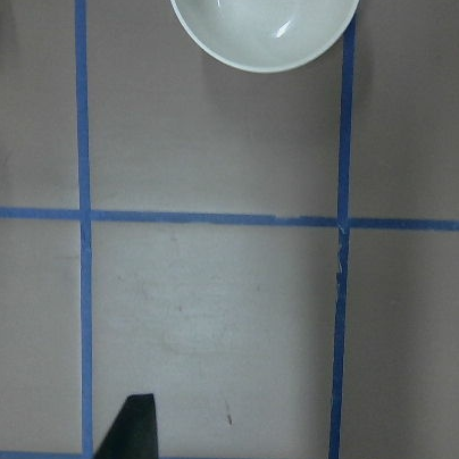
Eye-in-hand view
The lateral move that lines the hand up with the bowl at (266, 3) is 2.1 cm left.
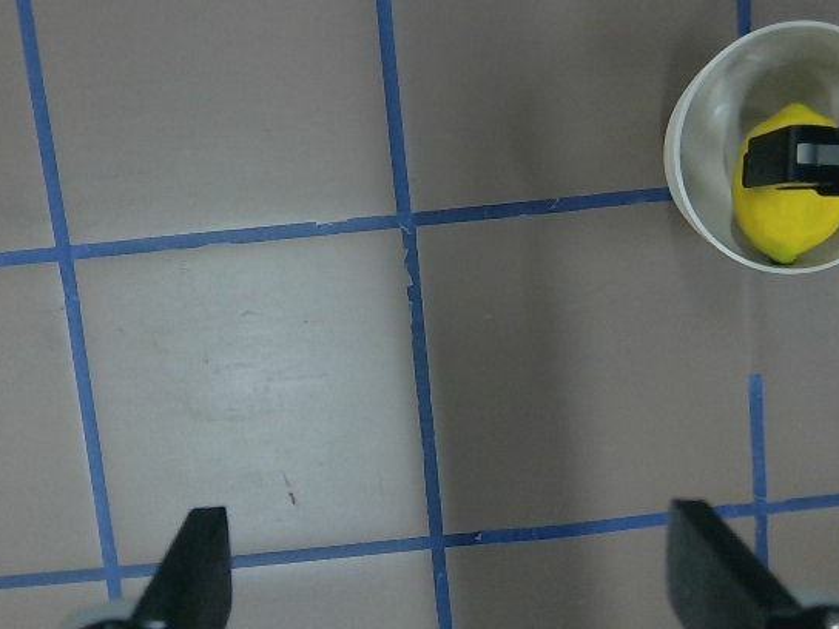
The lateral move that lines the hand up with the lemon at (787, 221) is 23.0 cm right.
